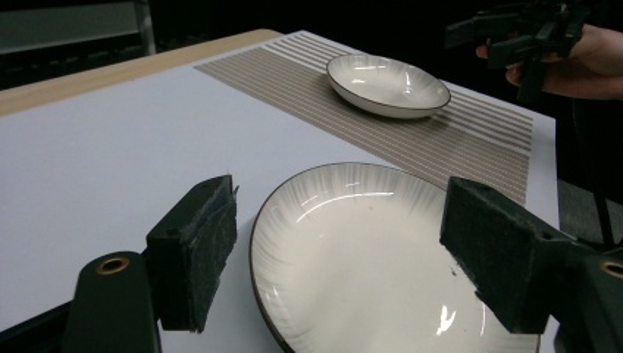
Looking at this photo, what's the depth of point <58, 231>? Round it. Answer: 9 in
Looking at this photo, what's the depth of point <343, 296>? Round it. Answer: 8 in
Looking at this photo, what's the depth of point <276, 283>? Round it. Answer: 8 in
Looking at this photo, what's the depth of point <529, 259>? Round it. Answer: 3 in
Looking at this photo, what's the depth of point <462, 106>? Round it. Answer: 20 in
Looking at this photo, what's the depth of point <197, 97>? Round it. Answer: 16 in
